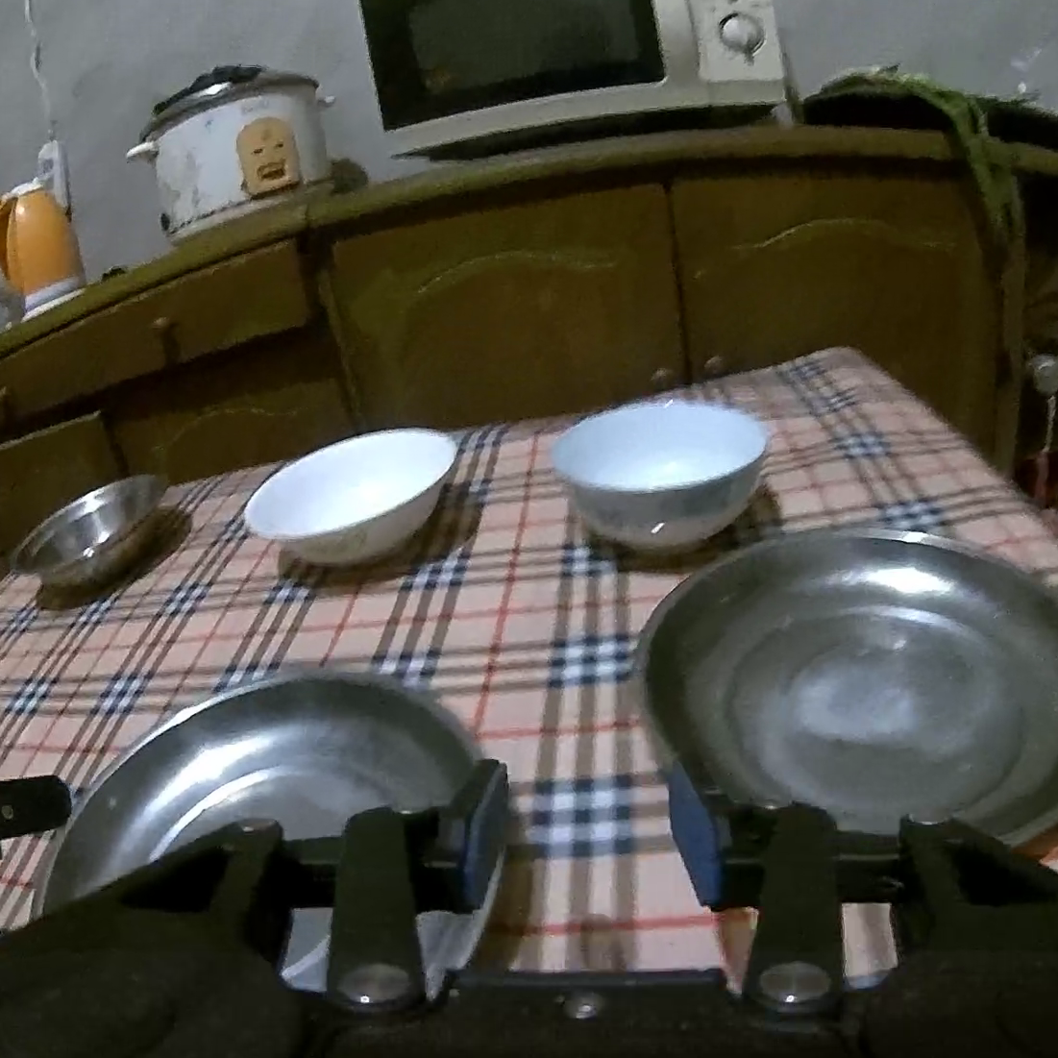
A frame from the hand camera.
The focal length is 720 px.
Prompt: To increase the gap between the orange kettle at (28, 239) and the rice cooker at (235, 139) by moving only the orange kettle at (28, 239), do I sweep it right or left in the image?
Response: left

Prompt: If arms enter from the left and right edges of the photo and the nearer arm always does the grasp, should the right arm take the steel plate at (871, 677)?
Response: yes

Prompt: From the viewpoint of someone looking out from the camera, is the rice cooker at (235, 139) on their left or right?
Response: left

